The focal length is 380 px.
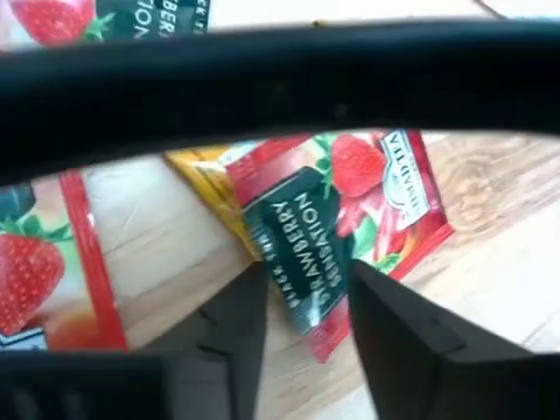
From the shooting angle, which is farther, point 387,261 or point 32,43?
point 387,261

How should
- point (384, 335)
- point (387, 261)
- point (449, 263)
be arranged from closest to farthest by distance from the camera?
point (384, 335)
point (387, 261)
point (449, 263)

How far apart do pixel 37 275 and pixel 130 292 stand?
23 millimetres

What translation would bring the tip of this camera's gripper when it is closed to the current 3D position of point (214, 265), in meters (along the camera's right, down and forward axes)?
(-0.029, -0.004, 0.003)

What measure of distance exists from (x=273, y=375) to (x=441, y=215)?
89mm

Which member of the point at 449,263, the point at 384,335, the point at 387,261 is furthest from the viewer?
the point at 449,263

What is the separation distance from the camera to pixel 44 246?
0.095 m

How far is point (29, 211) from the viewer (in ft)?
0.309

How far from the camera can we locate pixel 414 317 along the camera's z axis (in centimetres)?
7.0

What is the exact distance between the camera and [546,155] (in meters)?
0.192

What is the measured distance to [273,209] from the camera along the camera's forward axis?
115 mm

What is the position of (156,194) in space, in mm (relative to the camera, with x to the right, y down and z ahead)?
(-35, -4, 107)

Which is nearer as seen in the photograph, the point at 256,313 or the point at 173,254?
the point at 256,313

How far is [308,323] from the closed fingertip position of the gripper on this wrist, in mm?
20

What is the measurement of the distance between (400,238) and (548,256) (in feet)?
0.336

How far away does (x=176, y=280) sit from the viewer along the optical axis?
0.110 m

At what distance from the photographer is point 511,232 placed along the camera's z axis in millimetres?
178

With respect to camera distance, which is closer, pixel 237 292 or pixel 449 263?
pixel 237 292

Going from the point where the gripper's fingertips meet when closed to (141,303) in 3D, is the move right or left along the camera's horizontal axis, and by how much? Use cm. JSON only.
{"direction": "left", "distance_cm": 4.8}

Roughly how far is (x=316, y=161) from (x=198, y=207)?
0.040 meters

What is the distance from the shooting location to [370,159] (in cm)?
13.3

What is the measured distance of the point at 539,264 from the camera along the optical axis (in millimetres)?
185

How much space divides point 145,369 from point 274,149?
8.9 centimetres

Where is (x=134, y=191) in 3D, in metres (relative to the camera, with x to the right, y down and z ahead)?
(-0.041, -0.005, 0.105)

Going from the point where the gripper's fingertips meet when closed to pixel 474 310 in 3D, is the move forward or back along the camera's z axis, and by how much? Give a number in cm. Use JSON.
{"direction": "forward", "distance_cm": 5.4}

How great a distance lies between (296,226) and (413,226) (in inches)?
2.05

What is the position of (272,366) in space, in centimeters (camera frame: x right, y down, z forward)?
(-0.2, 5.1, 12.2)
